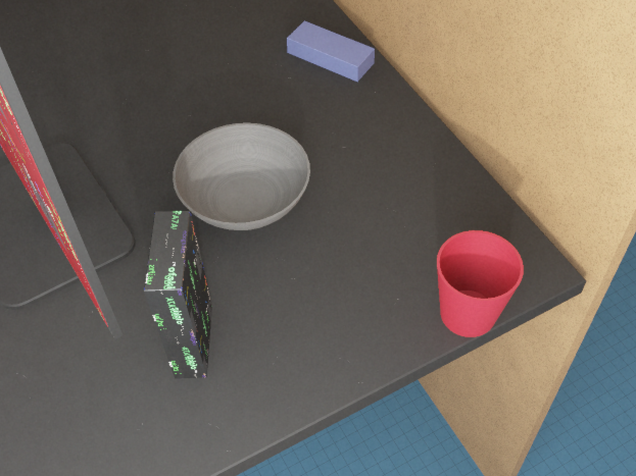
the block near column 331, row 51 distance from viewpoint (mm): 1154
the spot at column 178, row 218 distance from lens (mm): 786
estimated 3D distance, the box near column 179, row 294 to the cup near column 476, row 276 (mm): 353
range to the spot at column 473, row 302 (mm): 817
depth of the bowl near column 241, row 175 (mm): 1044
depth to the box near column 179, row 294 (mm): 741
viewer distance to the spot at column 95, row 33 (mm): 1231
